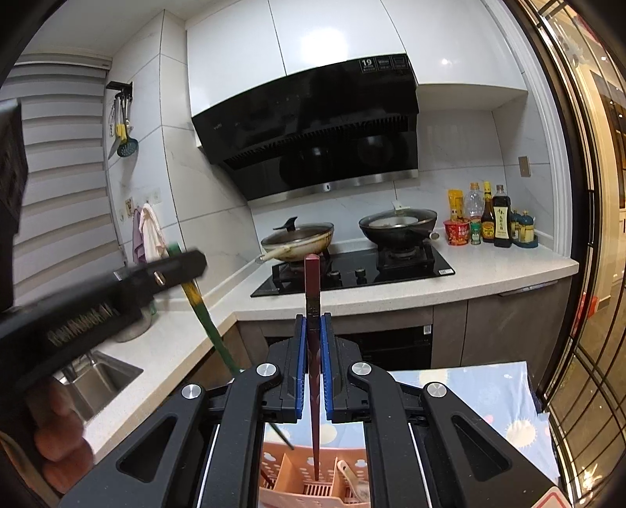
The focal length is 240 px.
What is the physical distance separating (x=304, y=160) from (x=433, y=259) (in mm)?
702

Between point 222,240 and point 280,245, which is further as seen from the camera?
point 222,240

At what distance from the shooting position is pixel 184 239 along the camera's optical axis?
809mm

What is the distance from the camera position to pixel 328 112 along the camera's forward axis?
0.76 metres

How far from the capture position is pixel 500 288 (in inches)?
23.18

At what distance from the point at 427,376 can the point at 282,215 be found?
3.531 ft

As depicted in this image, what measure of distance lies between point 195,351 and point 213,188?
2.360 feet

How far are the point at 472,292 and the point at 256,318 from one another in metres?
0.71

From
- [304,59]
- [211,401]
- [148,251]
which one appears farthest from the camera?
[148,251]

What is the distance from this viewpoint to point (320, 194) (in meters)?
1.21

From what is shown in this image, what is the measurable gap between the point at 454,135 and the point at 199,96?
1.23 meters

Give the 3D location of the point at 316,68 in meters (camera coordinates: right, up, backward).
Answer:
(0.008, 0.684, -0.653)

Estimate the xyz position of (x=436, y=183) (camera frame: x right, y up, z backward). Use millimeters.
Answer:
(611, 400, -1058)

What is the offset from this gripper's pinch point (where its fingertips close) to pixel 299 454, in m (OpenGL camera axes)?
(-0.018, -0.189, -0.090)

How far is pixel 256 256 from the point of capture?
4.380 ft

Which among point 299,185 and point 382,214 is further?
point 299,185

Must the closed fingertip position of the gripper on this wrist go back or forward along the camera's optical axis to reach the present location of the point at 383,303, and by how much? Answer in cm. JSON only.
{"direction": "forward", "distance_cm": 56.2}

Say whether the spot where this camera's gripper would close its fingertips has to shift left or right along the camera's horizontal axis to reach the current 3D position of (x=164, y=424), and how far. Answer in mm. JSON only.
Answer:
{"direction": "left", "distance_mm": 43}

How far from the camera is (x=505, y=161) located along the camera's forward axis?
0.89m

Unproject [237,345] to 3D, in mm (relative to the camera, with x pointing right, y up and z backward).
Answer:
(-284, -303, -827)

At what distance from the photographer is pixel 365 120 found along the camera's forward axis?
771 mm

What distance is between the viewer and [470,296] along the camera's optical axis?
62.1 cm

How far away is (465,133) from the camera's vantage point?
93.6 centimetres

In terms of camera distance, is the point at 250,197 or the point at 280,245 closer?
the point at 280,245

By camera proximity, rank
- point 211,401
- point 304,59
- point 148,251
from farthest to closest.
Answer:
point 148,251, point 304,59, point 211,401

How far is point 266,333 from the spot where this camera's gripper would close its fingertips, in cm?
75.9

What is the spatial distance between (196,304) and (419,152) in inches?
48.02
